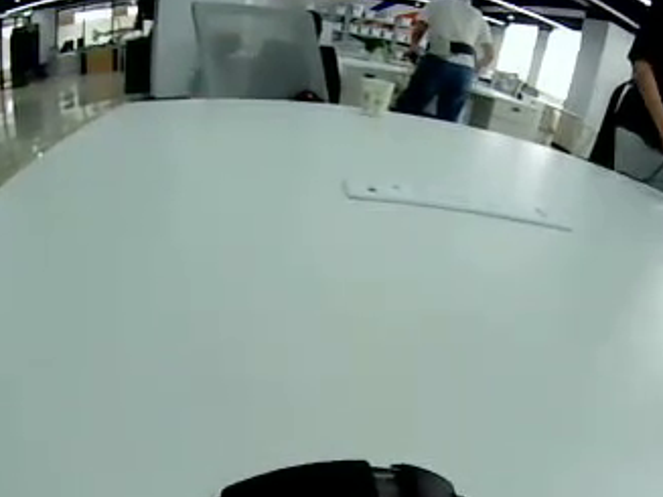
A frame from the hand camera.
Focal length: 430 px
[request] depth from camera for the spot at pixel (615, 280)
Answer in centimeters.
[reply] 40.0 centimeters
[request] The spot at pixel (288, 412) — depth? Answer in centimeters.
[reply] 20.0 centimeters
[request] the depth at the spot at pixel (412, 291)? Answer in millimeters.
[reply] 312 millimeters
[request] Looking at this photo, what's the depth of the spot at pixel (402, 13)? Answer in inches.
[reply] 226.7 inches
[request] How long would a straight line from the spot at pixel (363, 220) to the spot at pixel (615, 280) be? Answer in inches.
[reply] 11.3 inches
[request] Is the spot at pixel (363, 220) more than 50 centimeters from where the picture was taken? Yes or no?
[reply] No
